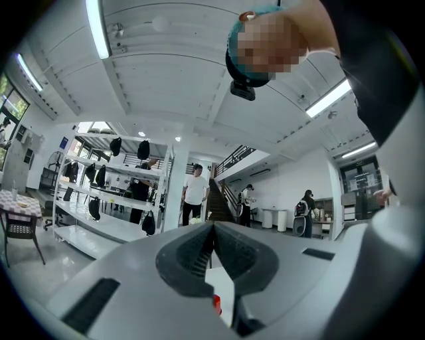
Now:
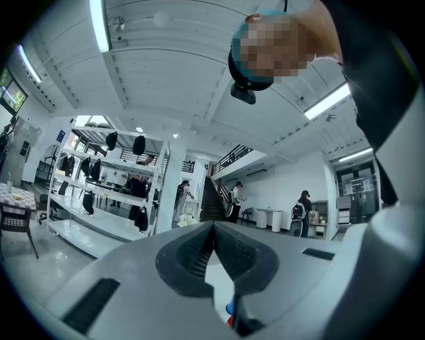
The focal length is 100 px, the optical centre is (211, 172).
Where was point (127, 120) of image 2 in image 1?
[129, 125]
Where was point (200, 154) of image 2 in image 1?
[202, 156]
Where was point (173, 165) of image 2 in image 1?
[177, 168]
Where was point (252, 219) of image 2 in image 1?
[257, 219]
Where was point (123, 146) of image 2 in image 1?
[127, 151]
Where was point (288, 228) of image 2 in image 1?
[292, 226]
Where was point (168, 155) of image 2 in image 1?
[172, 158]
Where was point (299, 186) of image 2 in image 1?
[303, 185]
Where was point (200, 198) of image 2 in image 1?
[205, 200]
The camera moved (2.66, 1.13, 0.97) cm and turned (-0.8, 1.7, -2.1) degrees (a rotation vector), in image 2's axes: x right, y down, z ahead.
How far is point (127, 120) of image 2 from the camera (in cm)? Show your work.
Same point in image 1: (129, 125)
Lens distortion: too large to triangulate
Depth ≈ 424.9 cm
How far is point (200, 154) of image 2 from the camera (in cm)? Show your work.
Same point in image 1: (202, 156)
Lens distortion: small
With the camera's turn undone = (202, 156) rotated by (0.8, -1.7, 2.1) degrees = (200, 154)
Disparity in x = 200 - 200 = 0 px, too small to triangulate
Depth ≈ 657.1 cm
